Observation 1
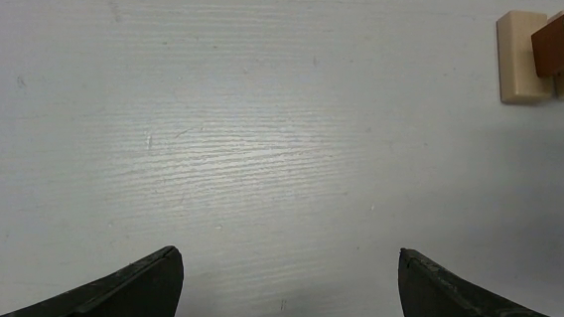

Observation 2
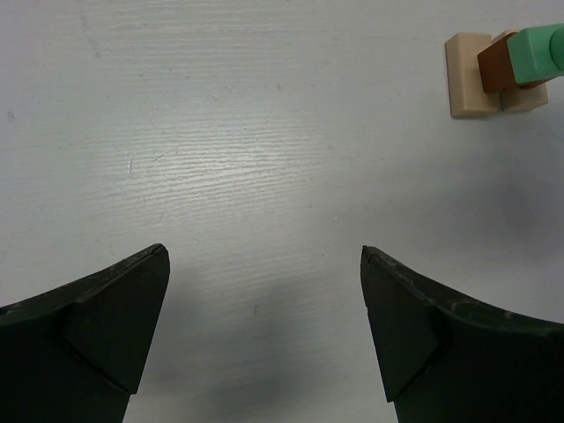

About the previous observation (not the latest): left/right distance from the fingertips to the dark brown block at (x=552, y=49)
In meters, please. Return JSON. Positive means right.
{"right_m": 0.165}
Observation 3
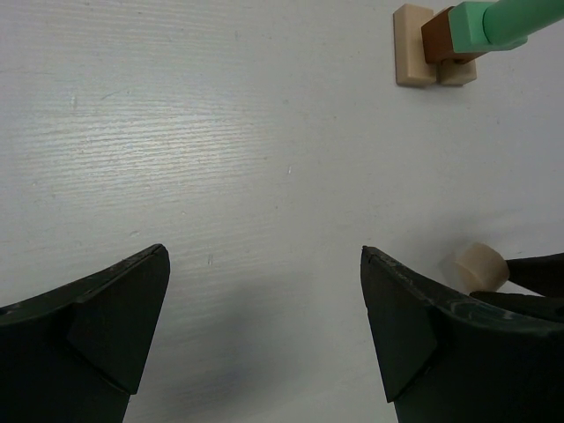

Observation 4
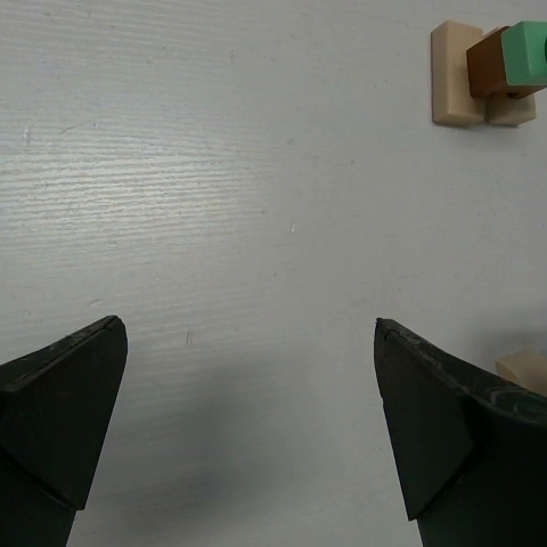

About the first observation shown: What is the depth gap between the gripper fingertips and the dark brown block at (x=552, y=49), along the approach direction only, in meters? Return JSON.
{"result_m": 0.158}
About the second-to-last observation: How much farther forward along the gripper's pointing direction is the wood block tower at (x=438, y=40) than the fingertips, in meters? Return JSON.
{"result_m": 0.186}
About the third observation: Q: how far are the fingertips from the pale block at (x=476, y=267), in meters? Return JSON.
{"result_m": 0.202}
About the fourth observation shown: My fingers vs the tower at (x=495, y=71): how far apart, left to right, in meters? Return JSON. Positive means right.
{"right_m": 0.139}
